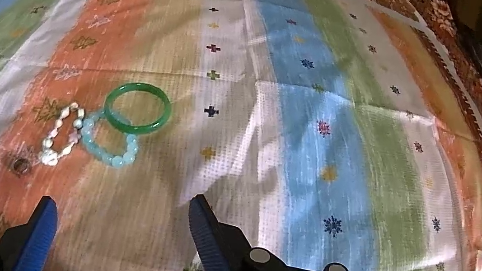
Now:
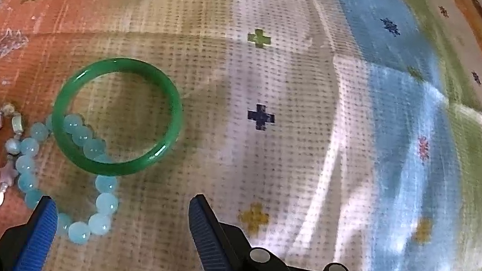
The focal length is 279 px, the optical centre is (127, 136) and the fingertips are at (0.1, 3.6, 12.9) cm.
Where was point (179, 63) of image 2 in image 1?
[169, 87]
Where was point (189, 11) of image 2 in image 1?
[176, 61]
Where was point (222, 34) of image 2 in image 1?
[192, 73]
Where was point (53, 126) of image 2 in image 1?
[104, 112]
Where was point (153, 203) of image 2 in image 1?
[156, 148]
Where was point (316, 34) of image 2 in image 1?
[248, 71]
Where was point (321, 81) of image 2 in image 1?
[246, 94]
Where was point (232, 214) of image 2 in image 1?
[196, 151]
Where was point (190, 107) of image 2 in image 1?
[175, 106]
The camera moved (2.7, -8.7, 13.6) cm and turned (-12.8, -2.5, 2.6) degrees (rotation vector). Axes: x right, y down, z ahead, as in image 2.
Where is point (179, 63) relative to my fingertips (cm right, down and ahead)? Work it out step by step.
Same point in image 1: (169, 87)
Lens distortion: small
Corrected for the turn = (169, 87) rotated by (12.8, 2.5, -2.6) degrees = (181, 16)
Disparity in y = 16 − 63 = -47 px
Pixels from centre = 16 − 136 = -120 px
Depth = (focal length × move down − pixels from centre × move ahead) ÷ disparity = (279 × (-8.7) − (-120) × 13.6) ÷ (-47) = (-2427.3 − (-1632)) ÷ (-47) = -795.3 ÷ (-47) = 16.9 cm
Right of the camera ≈ 3.3 cm
Down from the camera ≈ -4.6 cm
From the fingertips = (right, down, depth) − fingertips = (3.3, -4.6, 16.9) − (0.1, 3.6, 12.9) = (3.2, -8.2, 4.0) cm
Would the fingertips close on that exact spot? no
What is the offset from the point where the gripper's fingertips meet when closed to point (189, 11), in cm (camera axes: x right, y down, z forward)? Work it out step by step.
Same point in image 1: (176, 61)
Lens distortion: too large to triangulate
Depth by eye ≈ 18.2 cm
Right of the camera ≈ 4.5 cm
Down from the camera ≈ -8.9 cm
From the fingertips = (right, down, depth) − fingertips = (4.5, -8.9, 18.2) − (0.1, 3.6, 12.9) = (4.4, -12.5, 5.3) cm
Would the fingertips close on that exact spot? no
